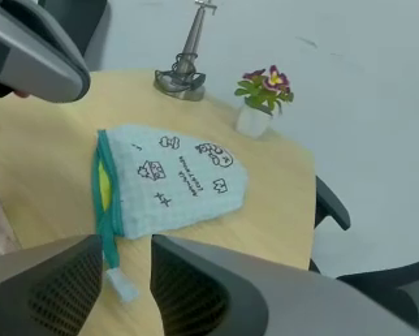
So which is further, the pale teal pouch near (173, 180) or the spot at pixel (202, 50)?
the spot at pixel (202, 50)
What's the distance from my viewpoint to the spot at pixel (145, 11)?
68.5 cm
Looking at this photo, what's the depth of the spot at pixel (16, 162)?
15.7 cm
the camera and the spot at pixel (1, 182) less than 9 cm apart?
no
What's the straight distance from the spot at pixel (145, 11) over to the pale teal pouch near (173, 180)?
88.0 cm
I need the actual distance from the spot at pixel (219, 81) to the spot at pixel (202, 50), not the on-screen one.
14.1 cm
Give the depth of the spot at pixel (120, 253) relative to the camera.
16.2 cm
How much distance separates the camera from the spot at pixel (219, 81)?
75.8 cm
